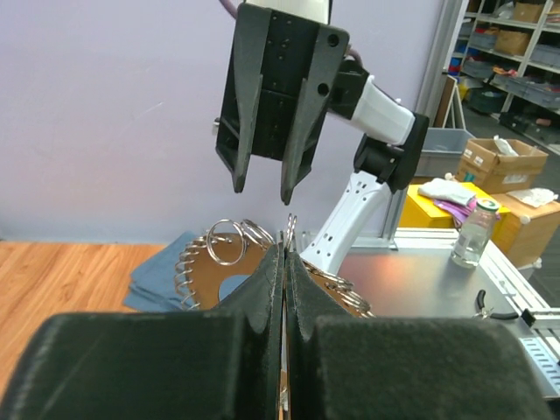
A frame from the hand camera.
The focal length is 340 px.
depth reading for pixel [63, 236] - 87.7 cm
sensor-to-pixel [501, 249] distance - 147.4 cm
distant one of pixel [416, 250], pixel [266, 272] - pixel [416, 250]
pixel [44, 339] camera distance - 3.3 cm
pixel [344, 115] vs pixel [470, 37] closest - pixel [344, 115]
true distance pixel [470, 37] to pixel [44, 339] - 690.5 cm
